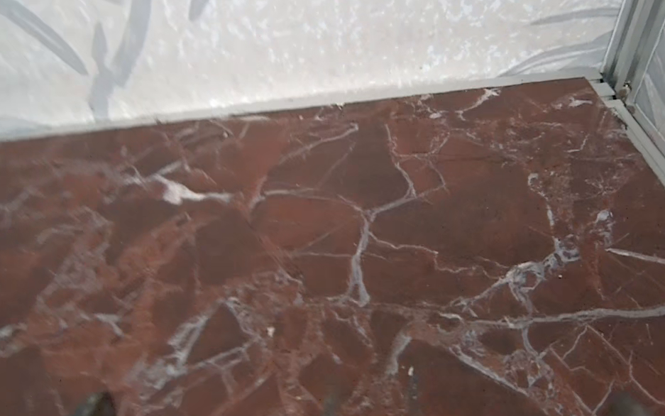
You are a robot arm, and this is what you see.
Question: How much extra depth does pixel (241,240) have over pixel (522,381)? Use a full sentence.
Answer: The distance from the camera to pixel (241,240) minus the distance to pixel (522,381) comes out to 9.1 centimetres.

Question: Who's closer to the camera, pixel (555,160) or pixel (627,351)? Use a full sentence.
Answer: In the depth comparison of pixel (555,160) and pixel (627,351), the closer one is pixel (627,351).

Question: What's the z-distance of pixel (363,248) from the camera? Use a full sentence.
Answer: From where the picture was taken, pixel (363,248) is about 39.8 centimetres away.

Question: Length of the straight line joining pixel (555,160) and pixel (627,351)? Use a full sentence.
Answer: The distance of pixel (555,160) from pixel (627,351) is about 17.0 centimetres.

Question: Are the camera and pixel (243,167) less than 88 centimetres apart?
Answer: Yep

Question: In this picture, how far from the camera is pixel (439,91)? Use a full sentence.
Answer: Pixel (439,91) lies at roughly 51.3 centimetres from the camera.

Question: Taking depth into account, what's the distance between pixel (439,91) and pixel (363,248)? Use a full sentence.
Answer: Going straight from pixel (439,91) to pixel (363,248) covers 21.1 centimetres.

